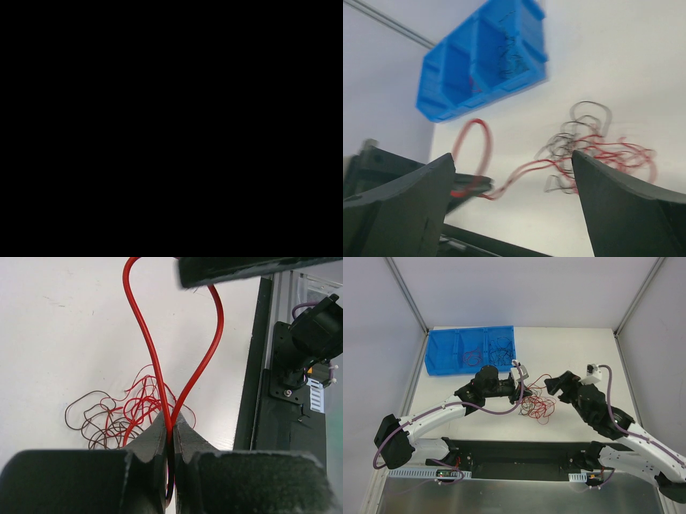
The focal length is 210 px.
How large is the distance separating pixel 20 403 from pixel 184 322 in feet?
1.153

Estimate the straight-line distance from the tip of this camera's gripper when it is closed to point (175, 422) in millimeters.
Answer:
35

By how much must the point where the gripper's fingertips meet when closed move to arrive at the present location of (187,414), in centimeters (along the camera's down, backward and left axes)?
(3.0, -23.2, -2.8)

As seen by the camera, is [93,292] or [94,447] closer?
[94,447]

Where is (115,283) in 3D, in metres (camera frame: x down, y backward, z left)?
(-0.247, -0.490, 0.134)

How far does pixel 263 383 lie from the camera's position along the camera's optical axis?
1.388 ft

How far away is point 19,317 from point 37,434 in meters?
0.252

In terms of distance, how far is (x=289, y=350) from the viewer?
0.407 metres

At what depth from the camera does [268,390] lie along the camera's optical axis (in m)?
0.417

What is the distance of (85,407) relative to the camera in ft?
1.200

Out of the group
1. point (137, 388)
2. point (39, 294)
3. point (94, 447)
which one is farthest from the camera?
point (39, 294)

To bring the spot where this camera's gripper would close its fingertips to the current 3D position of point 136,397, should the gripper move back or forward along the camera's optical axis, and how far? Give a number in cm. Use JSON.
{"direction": "forward", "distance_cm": 23.3}

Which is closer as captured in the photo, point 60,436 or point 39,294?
point 60,436

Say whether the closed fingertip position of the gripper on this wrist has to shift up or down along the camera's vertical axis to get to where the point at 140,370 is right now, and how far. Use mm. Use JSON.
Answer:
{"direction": "up", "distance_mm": 52}

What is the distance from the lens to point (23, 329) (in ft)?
1.356

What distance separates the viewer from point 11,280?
458mm

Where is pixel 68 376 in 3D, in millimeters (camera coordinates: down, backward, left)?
(-22, -385, 191)

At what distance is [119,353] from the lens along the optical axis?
1.365ft

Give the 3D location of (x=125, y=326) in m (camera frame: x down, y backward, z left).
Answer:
(-0.132, -0.444, 0.099)

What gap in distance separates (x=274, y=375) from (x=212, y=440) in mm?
189

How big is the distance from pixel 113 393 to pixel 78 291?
0.265m

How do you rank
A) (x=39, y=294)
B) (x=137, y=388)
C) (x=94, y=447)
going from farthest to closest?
(x=39, y=294) → (x=137, y=388) → (x=94, y=447)

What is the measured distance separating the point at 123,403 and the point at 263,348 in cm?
32.8

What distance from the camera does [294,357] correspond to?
404 mm

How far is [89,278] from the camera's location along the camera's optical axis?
1.597ft

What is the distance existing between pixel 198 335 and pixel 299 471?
1.461ft

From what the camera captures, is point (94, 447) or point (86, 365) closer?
point (94, 447)
